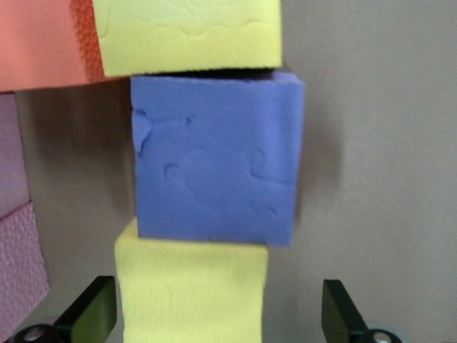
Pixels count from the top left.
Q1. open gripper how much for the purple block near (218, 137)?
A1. It measures about 57 millimetres.

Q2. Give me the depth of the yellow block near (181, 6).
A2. The yellow block near (181, 6) sits about 109 millimetres away.

